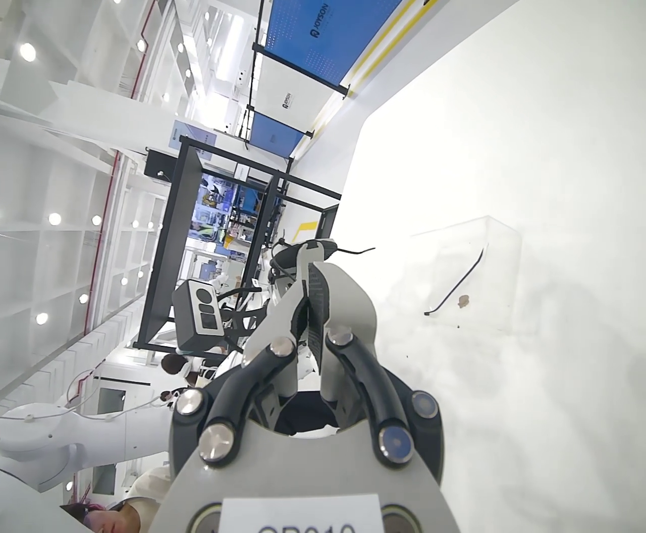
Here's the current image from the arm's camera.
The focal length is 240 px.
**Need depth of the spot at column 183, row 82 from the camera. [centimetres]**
About 358 cm.

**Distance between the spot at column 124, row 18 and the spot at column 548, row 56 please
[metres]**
I get 4.22 m.

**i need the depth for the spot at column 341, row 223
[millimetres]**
The spot at column 341, row 223 sits about 582 mm away.

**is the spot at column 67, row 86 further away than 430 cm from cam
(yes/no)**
No.

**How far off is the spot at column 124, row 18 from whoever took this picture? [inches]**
The depth is 100 in.

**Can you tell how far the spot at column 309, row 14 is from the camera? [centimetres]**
I'd estimate 178 cm.

